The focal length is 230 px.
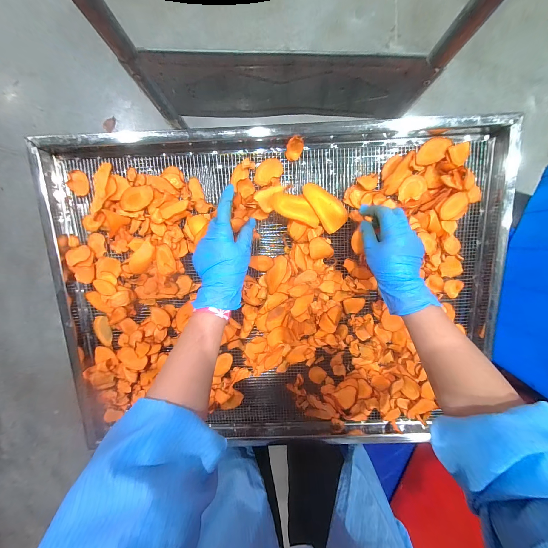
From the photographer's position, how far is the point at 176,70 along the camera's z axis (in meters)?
0.338

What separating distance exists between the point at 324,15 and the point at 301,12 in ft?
0.270

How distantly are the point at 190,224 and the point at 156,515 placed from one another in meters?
0.359

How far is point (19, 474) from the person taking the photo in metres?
1.058

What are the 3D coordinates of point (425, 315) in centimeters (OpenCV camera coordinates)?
(19.0, 5.3, 29.2)

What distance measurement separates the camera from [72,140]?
14.87 inches

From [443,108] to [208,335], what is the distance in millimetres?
1189

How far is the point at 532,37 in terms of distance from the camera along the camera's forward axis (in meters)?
0.988

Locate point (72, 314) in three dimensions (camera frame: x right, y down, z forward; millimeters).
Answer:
(-380, 76, 440)

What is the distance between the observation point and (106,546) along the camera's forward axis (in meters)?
0.169

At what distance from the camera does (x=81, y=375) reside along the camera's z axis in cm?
45.4

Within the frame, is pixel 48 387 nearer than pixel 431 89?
No

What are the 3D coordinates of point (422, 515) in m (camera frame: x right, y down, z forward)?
(0.560, 0.912, 0.880)

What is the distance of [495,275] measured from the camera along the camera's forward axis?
1.353ft

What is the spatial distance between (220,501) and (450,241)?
633mm

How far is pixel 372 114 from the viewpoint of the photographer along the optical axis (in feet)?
1.433

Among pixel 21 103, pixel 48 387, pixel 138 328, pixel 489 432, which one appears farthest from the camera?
pixel 48 387

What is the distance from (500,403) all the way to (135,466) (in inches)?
13.93

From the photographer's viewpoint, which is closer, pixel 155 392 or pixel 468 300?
pixel 155 392

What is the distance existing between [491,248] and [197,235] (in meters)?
0.522

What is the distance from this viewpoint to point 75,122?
852 mm

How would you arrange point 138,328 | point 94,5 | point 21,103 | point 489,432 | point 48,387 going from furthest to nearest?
point 48,387
point 21,103
point 138,328
point 94,5
point 489,432

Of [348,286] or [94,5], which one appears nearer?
[94,5]
